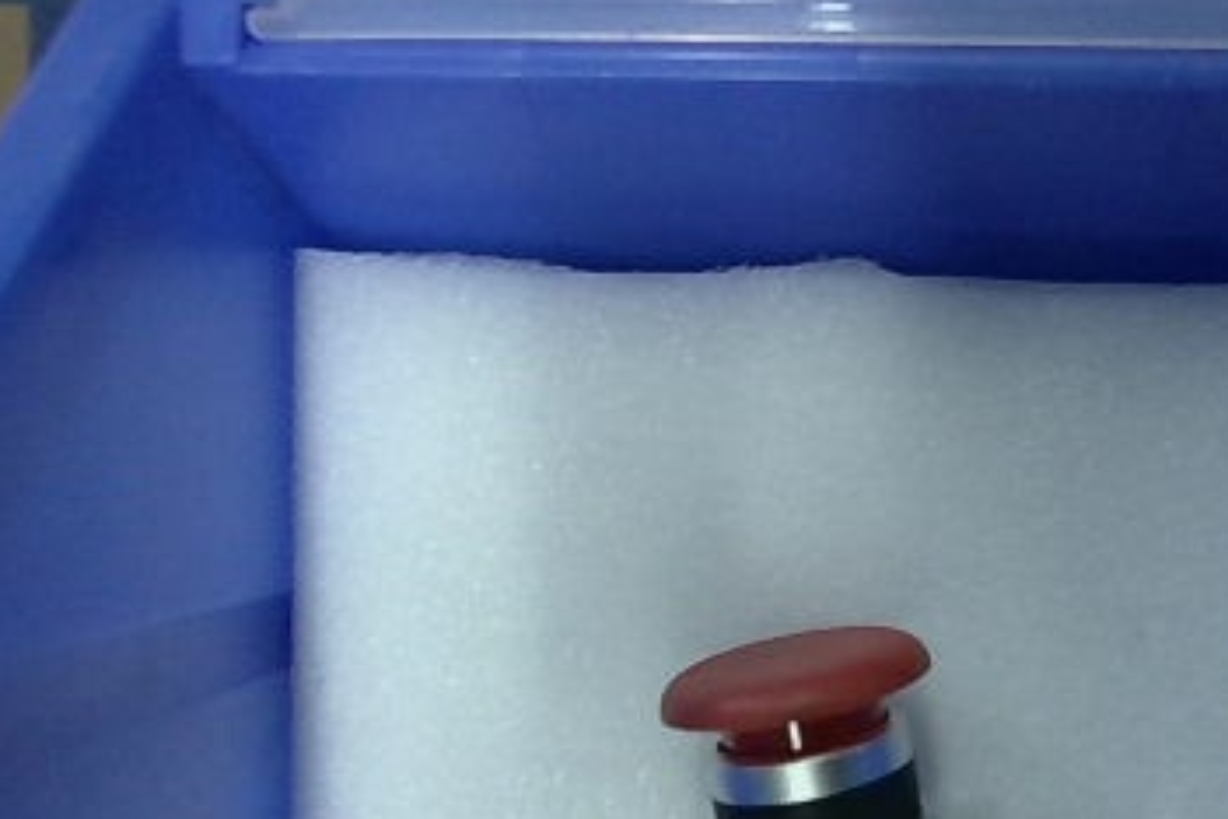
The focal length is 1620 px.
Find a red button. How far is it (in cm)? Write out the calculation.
Location: (795, 694)
Endpoints: (667, 721), (924, 670)
Span in pixels = sqrt((924 - 667)^2 + (721 - 670)^2) = 262 px
True span ≈ 3.5 cm
Distance from the camera = focal length * true span / span in pixels = 1620 * 3.5 / 262 = 21.6 cm
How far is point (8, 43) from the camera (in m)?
0.27
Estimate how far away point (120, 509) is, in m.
0.20
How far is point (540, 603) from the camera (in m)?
0.25
